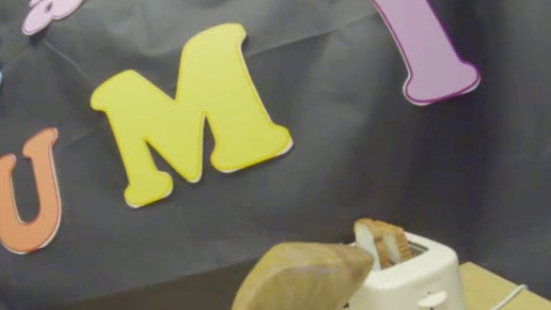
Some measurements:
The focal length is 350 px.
The camera's distance to pixel column 101, row 165 comes out to 26.6 inches.
Looking through the camera, pixel column 290, row 299 is about 3.2 inches away.
Looking through the camera, pixel column 274, row 96 is about 23.7 inches away.
A straight line from pixel column 66, row 21 to pixel column 101, row 165 would be 18.6 inches long.
The distance between the lens and pixel column 131, row 288 is 24.9 inches.
The image puts pixel column 189, row 155 at a depth of 24.9 inches.
